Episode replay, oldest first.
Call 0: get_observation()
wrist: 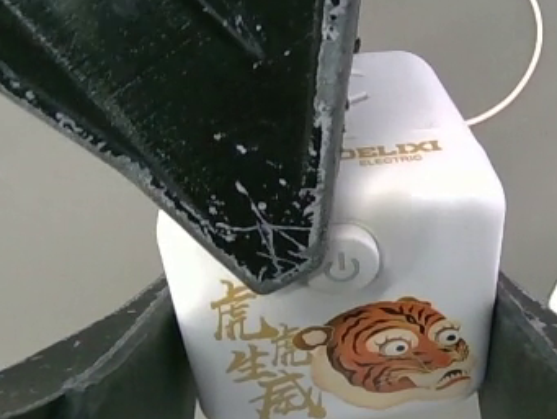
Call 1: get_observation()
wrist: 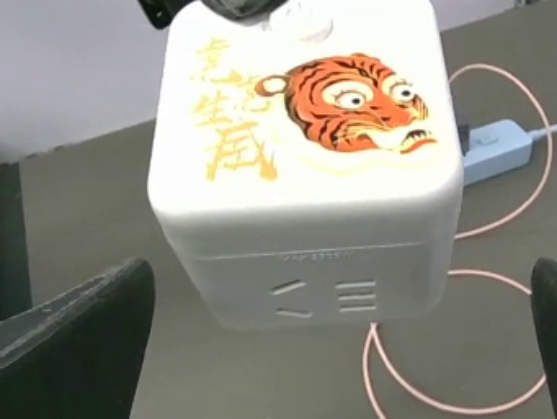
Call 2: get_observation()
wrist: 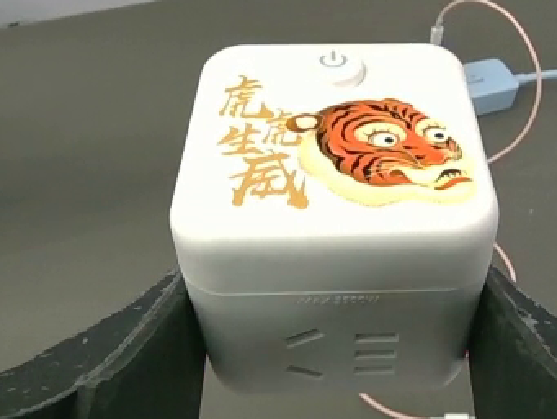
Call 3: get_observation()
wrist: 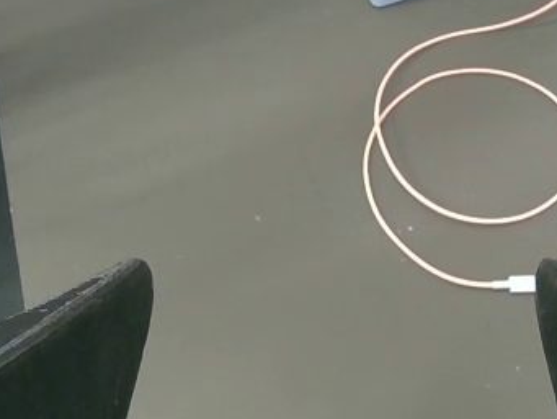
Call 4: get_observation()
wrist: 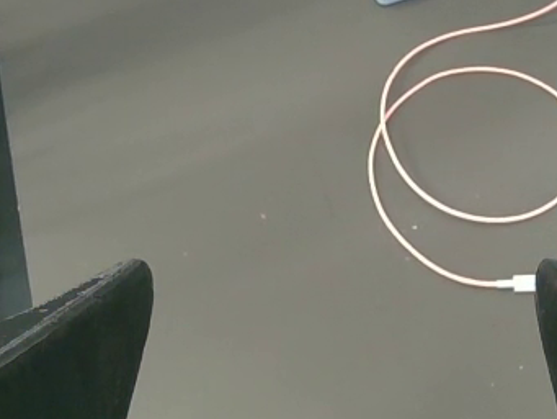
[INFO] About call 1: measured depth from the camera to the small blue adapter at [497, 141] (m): 0.566
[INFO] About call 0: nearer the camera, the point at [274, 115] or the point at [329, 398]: point at [274, 115]
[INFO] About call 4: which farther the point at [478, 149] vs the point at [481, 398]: point at [478, 149]
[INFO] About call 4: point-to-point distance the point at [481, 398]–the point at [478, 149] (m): 0.158
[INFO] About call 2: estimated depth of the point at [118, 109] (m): 0.575
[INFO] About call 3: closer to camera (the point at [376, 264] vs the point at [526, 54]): point at [376, 264]
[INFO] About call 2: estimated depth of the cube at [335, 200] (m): 0.104
